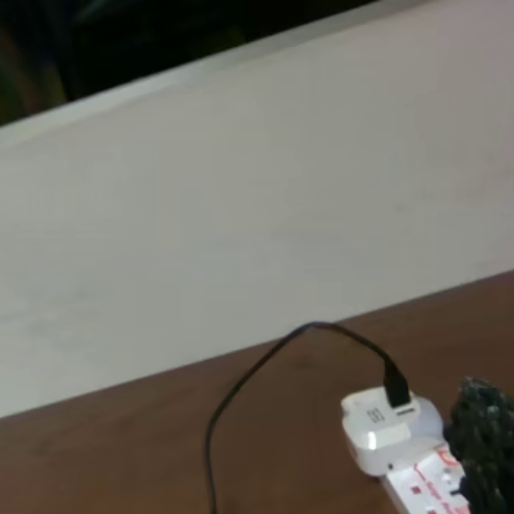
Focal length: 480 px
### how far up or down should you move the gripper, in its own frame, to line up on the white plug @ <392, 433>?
17.9 cm down

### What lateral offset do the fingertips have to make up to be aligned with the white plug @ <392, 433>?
13.8 cm to the right

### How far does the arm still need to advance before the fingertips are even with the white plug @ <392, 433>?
roughly 18.5 cm

